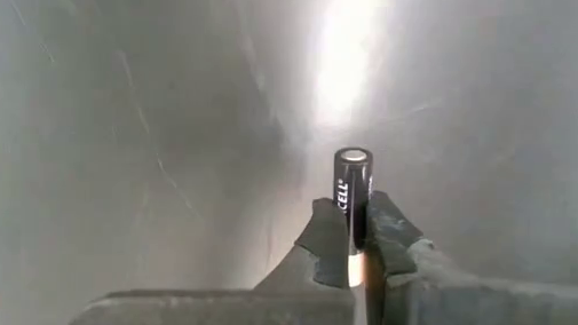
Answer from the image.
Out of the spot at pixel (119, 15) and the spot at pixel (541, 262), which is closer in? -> the spot at pixel (119, 15)
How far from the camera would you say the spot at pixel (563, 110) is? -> approximately 18.1 cm
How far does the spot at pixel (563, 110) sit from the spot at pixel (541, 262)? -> approximately 8.2 cm
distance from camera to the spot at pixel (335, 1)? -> approximately 16.0 cm
